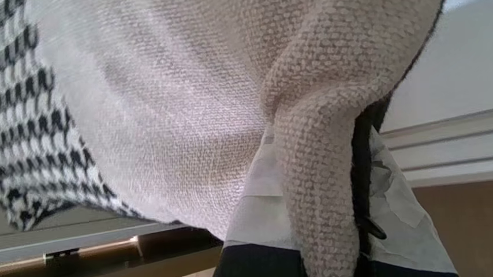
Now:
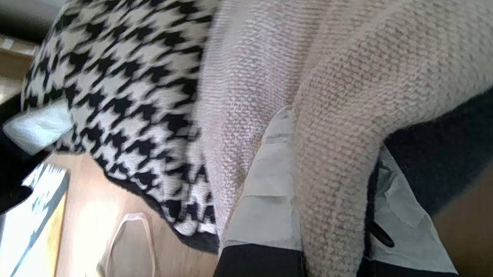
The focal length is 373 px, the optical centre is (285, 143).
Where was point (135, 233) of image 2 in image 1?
out of view
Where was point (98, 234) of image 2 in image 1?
out of view
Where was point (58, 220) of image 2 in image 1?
out of view
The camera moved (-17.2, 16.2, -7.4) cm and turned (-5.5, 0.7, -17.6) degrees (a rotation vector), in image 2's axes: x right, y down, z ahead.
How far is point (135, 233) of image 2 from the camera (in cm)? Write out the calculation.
In image 1: out of view, so can't triangulate
Estimated depth ≈ 188.0 cm
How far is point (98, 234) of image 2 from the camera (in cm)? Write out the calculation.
In image 1: out of view, so can't triangulate
Estimated depth ≈ 222.3 cm
